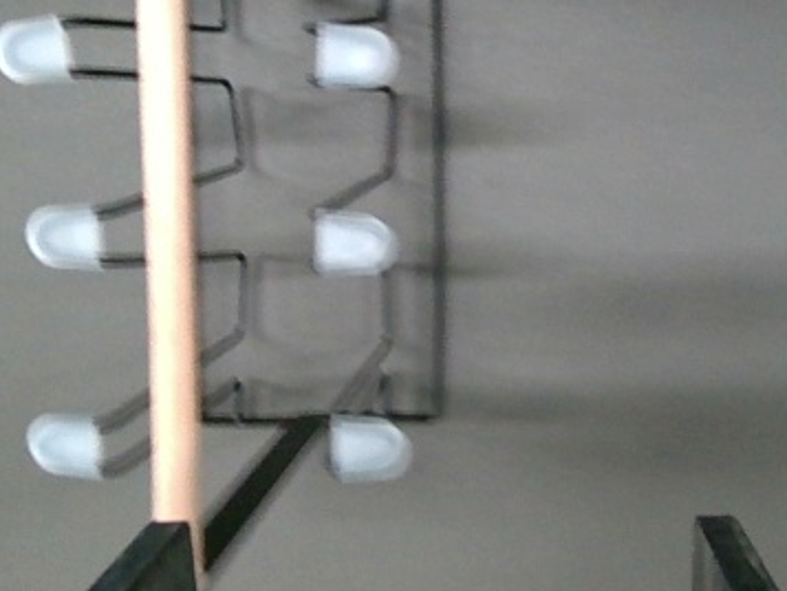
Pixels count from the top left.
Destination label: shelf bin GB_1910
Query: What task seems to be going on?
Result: The gripper seems to be moving a long, thin rod near a wire rack with white-tipped prongs.
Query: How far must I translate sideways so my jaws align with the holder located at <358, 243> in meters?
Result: 0.038 metres to the left, roughly.
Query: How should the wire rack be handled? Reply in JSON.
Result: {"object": "wire rack", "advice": "approach slowly and avoid snagging or bending the prongs"}
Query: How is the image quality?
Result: Blurry and grainy, with soft shadows.
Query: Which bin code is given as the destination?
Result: GB_1910
